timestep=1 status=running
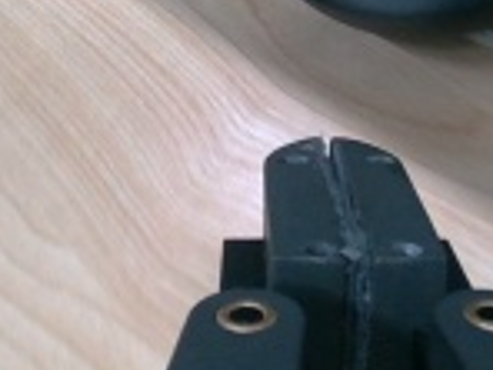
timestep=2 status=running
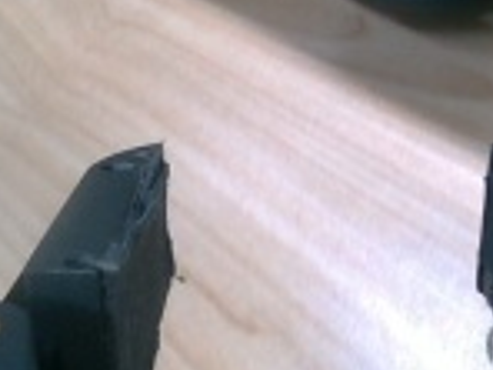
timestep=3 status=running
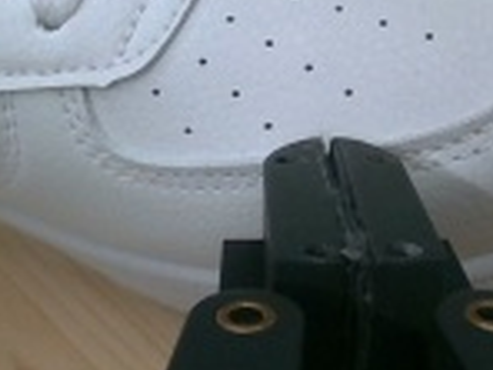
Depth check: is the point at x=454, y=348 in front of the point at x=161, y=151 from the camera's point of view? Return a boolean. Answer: true
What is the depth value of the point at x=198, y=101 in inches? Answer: 4.6
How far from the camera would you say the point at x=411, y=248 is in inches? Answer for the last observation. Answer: 3.0
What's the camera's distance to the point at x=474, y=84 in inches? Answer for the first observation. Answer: 7.2
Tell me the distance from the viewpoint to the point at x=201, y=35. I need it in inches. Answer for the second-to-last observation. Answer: 10.1
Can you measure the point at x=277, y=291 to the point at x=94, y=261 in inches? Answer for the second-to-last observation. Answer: 4.7
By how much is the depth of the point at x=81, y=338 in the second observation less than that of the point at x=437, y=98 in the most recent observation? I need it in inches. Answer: 1.3
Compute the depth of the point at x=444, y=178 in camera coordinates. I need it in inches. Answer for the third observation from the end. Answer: 6.8
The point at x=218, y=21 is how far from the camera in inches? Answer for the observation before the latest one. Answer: 10.1
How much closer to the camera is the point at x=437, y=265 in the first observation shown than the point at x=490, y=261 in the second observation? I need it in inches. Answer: 1.1
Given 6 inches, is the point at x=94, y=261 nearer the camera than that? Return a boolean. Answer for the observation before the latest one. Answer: true
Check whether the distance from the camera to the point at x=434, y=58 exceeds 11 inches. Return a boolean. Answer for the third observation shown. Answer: false
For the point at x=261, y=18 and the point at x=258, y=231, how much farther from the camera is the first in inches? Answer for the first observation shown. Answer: 1.6
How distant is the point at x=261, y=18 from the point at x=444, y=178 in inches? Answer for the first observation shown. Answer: 3.3
